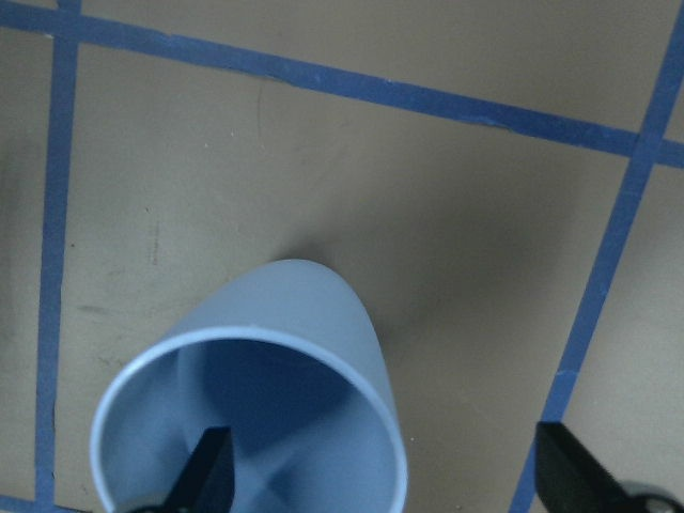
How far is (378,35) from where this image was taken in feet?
0.62

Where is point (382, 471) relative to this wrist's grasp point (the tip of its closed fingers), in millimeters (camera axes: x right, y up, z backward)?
(-1, -6, 14)

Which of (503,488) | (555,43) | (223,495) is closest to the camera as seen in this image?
(223,495)

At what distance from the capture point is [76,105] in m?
0.20

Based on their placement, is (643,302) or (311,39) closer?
(311,39)

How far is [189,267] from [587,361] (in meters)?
0.18

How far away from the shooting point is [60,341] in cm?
22.9

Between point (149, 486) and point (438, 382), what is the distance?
0.432 ft

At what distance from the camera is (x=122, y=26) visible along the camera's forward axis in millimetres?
192

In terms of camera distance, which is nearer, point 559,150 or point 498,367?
point 559,150

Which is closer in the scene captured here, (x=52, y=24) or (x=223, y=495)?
(x=223, y=495)

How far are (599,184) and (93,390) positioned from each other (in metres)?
0.24

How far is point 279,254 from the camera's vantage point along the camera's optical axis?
214 mm

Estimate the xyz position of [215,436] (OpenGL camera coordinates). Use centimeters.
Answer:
(-3.5, -5.0, -13.7)

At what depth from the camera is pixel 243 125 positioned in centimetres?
20.0

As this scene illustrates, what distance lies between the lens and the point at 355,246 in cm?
21.1

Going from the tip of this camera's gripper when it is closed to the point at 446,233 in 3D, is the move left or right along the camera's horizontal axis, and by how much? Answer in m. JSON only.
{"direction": "right", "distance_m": 0.031}

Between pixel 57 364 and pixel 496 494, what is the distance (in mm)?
218

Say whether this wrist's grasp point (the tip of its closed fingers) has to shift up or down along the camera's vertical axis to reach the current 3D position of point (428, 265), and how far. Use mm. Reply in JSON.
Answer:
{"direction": "up", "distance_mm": 54}

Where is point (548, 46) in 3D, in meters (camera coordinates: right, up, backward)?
(0.078, 0.080, -0.188)

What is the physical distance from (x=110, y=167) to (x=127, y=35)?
0.05 meters

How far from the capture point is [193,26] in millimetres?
191

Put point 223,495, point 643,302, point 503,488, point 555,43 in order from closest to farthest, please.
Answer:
point 223,495 < point 555,43 < point 643,302 < point 503,488

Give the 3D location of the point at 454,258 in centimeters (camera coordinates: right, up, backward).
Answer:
(4.7, -0.1, -21.1)

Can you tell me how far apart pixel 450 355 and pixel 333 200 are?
0.09m

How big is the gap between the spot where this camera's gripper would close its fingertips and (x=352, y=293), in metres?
0.06

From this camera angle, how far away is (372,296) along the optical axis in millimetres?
217
